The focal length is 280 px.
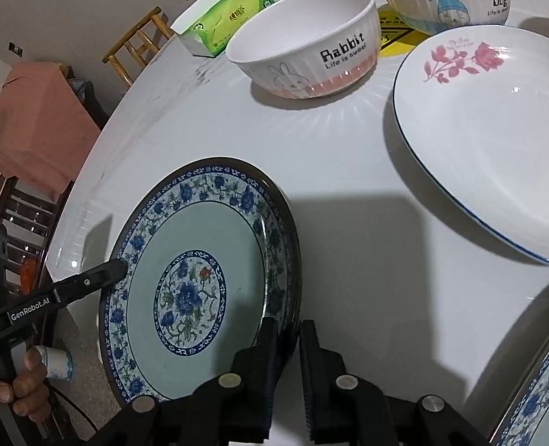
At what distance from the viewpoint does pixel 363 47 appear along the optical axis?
0.465ft

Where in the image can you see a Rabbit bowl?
(304, 41)

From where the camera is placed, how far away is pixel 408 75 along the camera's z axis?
13.3cm

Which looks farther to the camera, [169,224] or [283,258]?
[169,224]

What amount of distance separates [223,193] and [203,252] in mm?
42

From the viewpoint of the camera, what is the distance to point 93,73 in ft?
5.344

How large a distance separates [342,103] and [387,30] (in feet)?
0.359

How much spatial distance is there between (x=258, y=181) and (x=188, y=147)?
136 mm

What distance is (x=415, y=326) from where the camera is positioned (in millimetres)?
108

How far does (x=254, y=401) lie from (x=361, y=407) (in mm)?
31

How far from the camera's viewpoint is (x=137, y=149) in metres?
0.345

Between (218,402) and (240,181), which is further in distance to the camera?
(240,181)

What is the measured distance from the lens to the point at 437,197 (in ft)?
0.414

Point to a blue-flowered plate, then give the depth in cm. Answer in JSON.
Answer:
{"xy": [199, 233], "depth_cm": 19.2}

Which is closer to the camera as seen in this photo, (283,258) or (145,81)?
(283,258)

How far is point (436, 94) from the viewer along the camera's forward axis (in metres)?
0.137

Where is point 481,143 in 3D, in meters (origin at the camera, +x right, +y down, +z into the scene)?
(0.115, -0.049, 0.122)

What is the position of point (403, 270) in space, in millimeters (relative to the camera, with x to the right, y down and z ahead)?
(61, 21, 122)

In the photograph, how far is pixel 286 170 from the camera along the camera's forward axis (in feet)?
0.606
